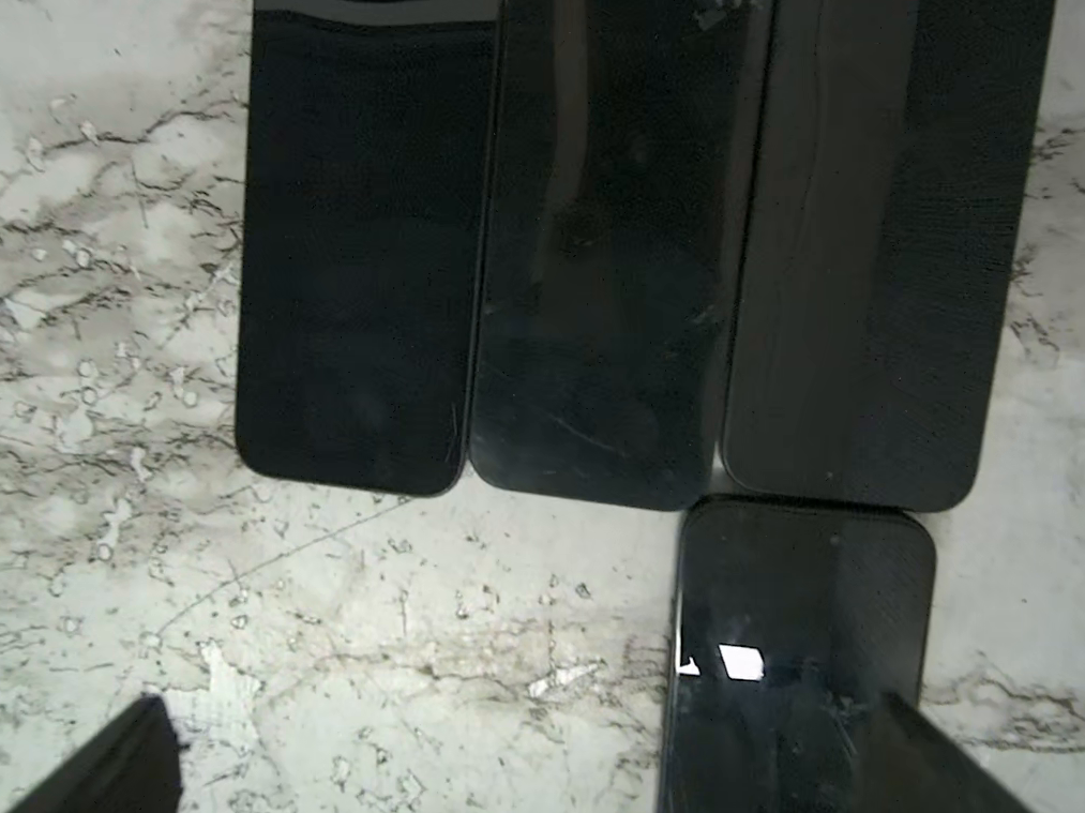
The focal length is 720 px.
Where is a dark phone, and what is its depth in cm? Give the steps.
Position in the image: (910, 30)
Endpoints: (755, 195), (1017, 228)
Size in pixels = √((1017 − 755)² + (228 − 195)²) = 264 px
Actual size ≈ 7.0 cm
Distance = focal length × actual size / size in pixels = 720 × 7.0 / 264 = 19.1 cm
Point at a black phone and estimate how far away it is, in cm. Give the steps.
Position in the image: (375, 17)
Endpoints: (245, 203), (481, 222)
Size in pixels = √((481 − 245)² + (222 − 203)²) = 237 px
Actual size ≈ 6.9 cm
Distance = focal length × actual size / size in pixels = 720 × 6.9 / 237 = 21.0 cm
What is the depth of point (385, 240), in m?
0.21
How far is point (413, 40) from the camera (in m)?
0.20
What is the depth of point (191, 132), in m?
0.22
